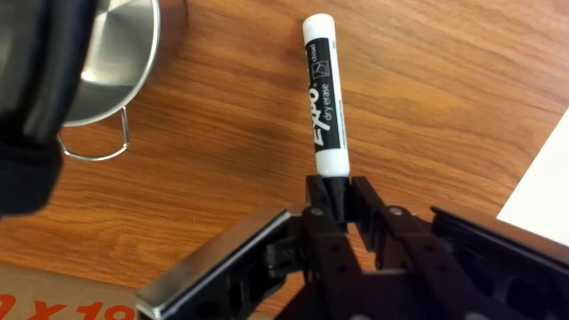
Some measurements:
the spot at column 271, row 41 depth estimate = 8.6 inches
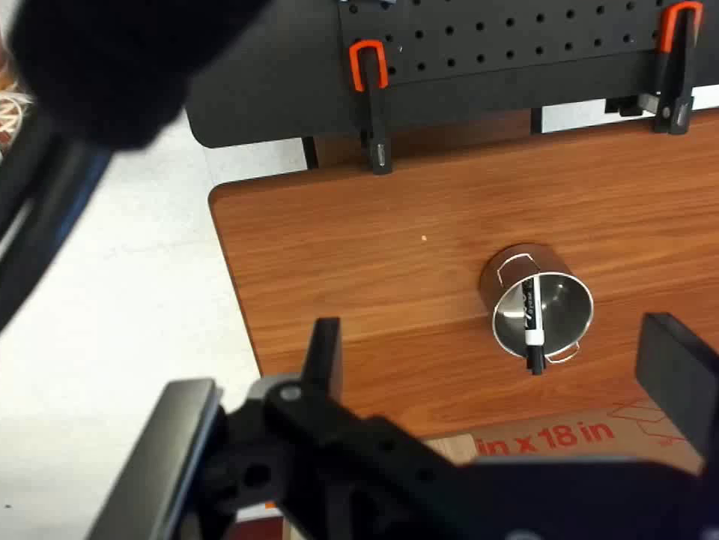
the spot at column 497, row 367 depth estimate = 25.1 inches
